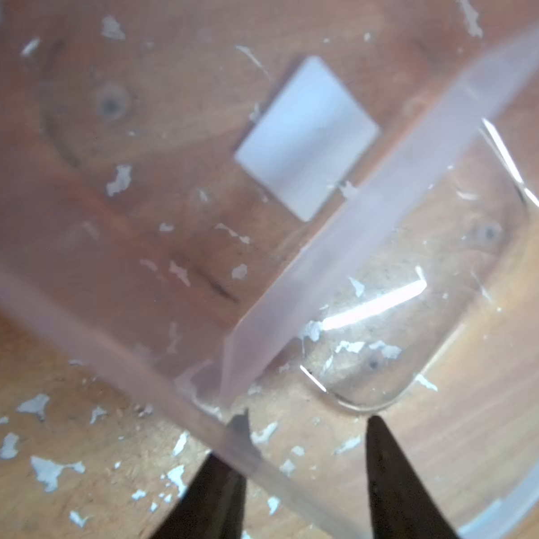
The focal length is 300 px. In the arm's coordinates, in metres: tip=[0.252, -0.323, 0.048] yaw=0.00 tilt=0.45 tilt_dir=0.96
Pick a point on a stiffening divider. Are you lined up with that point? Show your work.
Stiffening divider: at (356, 224)
Where the gripper would land: (282, 382)
Offset right in the picture ≈ 0.032 m
Offset up in the picture ≈ 0.061 m
Picture right, in the arm's axes = (cos(yaw), sin(yaw)) = (cos(0.00), sin(0.00)) = (1.000, 0.000)
Picture up, in the arm's axes = (-sin(yaw), cos(yaw)) = (0.000, 1.000)
Move = offset right × picture right + offset up × picture up = 0.032 × (1.000, 0.000) + 0.061 × (0.000, 1.000) = (0.032, 0.061) m
New position = tip + move = (0.252, -0.323) + (0.032, 0.061) = (0.284, -0.262) m
Distance to move = √(0.032² + 0.061²) = 0.069 m
Lined up (within 0.02 m)? 0.069 ≥ 0.02, so no
